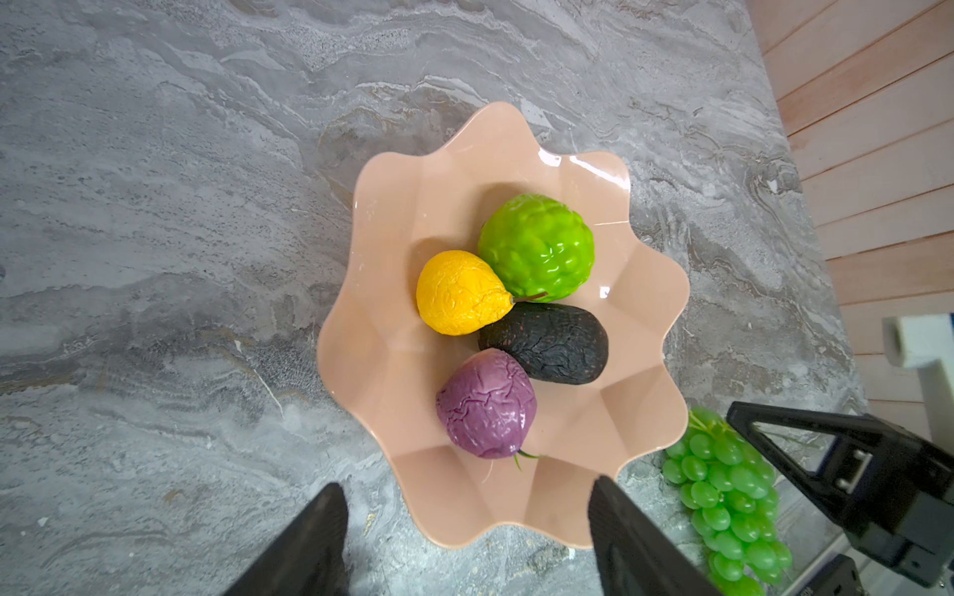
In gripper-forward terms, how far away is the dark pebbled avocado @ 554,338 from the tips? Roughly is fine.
12 cm.
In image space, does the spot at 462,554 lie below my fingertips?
Yes.
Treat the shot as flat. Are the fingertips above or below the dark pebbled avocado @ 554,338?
Below.
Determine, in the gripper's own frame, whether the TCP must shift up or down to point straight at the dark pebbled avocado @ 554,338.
Down.
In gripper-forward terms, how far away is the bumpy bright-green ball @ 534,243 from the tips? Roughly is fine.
13 cm.
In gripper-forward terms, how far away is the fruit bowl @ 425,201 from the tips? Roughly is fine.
16 cm.
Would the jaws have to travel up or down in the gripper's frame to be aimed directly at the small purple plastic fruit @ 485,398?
Down.
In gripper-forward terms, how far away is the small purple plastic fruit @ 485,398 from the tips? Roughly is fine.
8 cm.
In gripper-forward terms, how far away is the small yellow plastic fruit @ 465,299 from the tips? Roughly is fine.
12 cm.
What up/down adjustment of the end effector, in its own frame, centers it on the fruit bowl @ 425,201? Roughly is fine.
Up 5 cm.
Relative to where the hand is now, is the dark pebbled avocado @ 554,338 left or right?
Right.
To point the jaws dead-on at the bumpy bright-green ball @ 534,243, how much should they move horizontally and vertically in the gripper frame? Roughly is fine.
Right 4 cm / up 3 cm.
